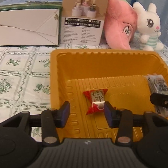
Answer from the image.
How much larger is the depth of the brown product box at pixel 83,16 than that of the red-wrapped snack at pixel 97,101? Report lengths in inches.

4.4

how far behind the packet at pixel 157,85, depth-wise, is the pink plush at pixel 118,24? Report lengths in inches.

6.8

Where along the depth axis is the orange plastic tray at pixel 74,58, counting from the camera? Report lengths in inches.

9.9

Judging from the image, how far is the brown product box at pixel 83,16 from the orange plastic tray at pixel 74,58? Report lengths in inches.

6.6

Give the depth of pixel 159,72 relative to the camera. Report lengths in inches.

10.9

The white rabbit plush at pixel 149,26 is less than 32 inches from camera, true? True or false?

True.

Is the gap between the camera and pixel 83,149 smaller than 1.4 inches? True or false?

False.

